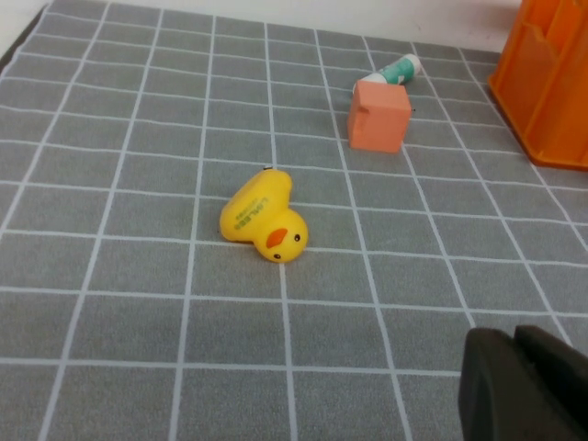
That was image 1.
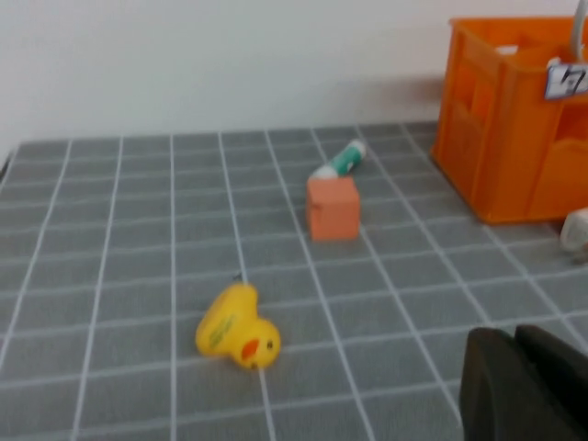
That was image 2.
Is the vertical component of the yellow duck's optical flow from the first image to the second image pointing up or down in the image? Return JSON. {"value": "down"}
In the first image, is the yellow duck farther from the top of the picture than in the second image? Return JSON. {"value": "no"}
